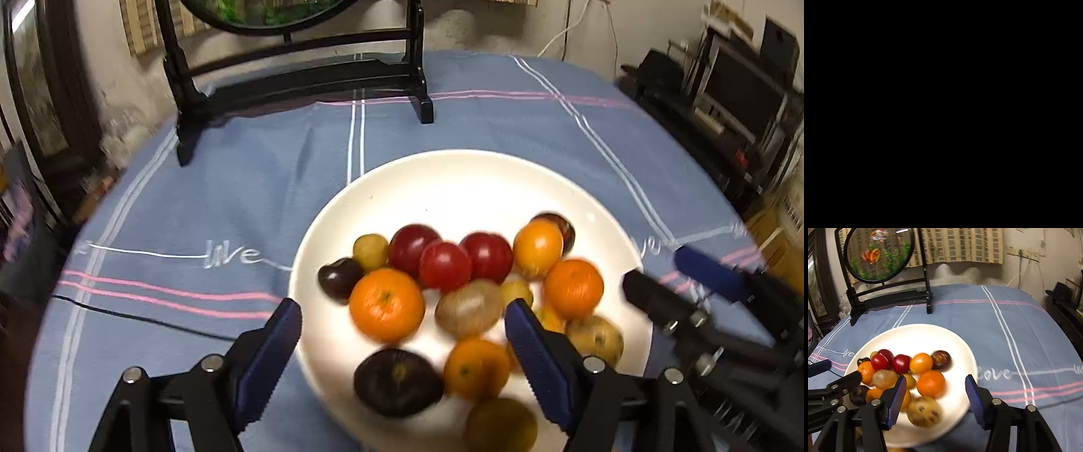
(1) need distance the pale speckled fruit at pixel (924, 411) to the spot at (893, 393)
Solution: 0.074 m.
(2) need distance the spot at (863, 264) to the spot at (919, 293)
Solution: 0.260 m.
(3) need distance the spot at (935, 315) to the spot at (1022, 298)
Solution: 0.358 m.
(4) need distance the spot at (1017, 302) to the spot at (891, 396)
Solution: 0.469 m.
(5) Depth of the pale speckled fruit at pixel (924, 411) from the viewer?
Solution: 0.137 m.
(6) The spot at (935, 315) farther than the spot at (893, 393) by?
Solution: 0.304 m.
